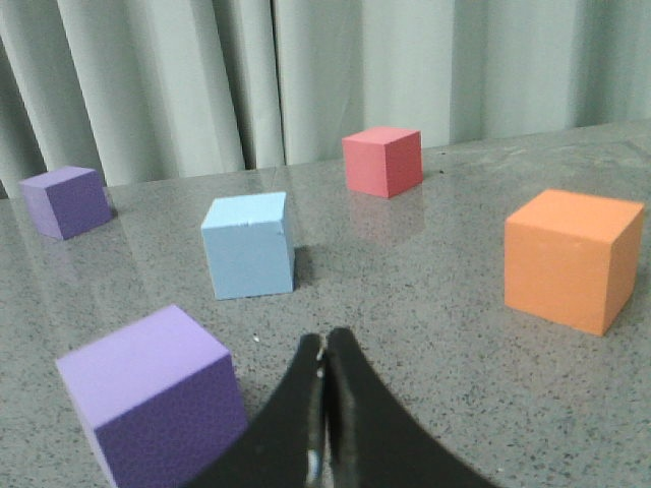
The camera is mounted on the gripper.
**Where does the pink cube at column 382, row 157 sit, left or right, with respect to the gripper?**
Right.

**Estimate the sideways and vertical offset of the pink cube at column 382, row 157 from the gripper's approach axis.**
Right: 0.056 meters and down: 0.038 meters.

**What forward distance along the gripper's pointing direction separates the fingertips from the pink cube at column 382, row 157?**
0.415 meters.

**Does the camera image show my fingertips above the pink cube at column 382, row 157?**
No.

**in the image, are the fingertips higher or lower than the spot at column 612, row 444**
Higher.

